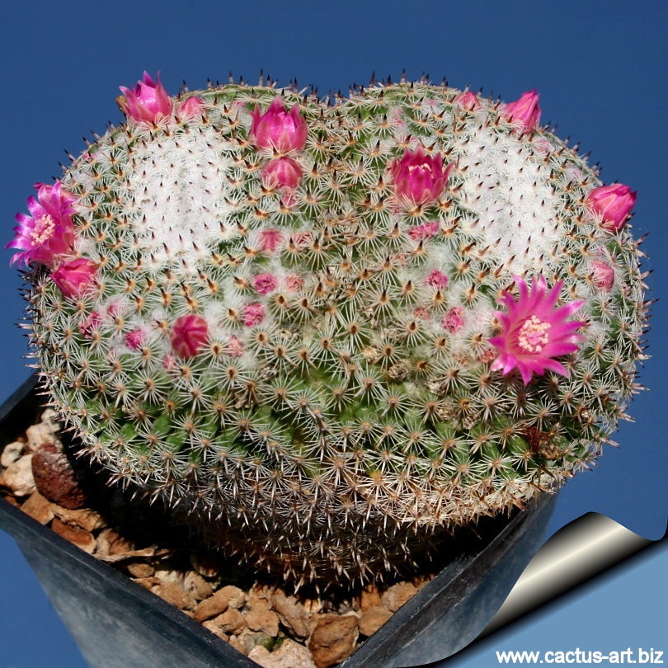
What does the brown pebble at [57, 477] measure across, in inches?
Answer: About 0.3 in
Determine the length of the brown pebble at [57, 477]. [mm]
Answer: About 15 mm
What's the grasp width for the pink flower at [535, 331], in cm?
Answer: About 1.7 cm
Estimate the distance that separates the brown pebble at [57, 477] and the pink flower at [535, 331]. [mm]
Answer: About 118 mm
